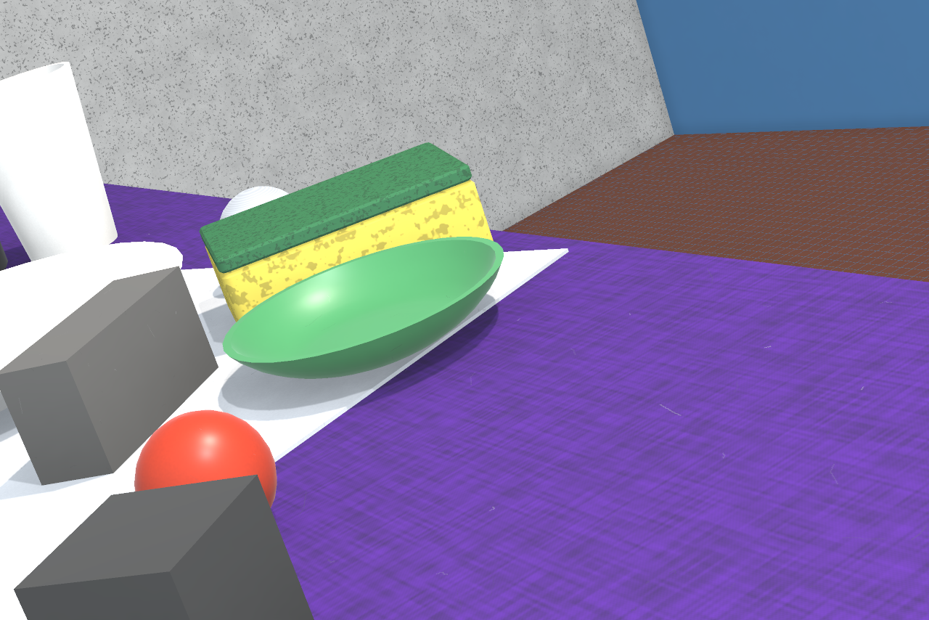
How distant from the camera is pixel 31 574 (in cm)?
38.1

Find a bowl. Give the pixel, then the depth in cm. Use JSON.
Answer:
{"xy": [366, 309], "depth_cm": 62.2}

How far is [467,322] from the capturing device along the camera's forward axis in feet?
1.93

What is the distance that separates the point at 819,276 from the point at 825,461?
129 mm

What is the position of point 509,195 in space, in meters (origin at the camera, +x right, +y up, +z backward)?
(0.113, 0.290, -4.210)

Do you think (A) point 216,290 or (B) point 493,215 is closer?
(A) point 216,290

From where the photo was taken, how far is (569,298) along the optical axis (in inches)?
22.84

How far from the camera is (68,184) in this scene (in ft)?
2.89

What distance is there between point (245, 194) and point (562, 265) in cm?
16.4

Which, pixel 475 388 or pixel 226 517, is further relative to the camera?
pixel 475 388

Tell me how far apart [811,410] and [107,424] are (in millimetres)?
244

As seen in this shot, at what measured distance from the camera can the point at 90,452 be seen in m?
0.55

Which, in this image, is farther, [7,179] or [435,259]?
[7,179]

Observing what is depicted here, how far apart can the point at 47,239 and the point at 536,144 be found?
341.5 cm

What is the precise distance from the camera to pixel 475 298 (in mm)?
557

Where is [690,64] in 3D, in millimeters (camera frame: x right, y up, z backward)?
(599, 651, -4390)

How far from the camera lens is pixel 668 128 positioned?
4541 mm

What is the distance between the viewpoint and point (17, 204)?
34.68 inches

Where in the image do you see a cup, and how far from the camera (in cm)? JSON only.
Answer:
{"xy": [50, 165], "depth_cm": 87.3}
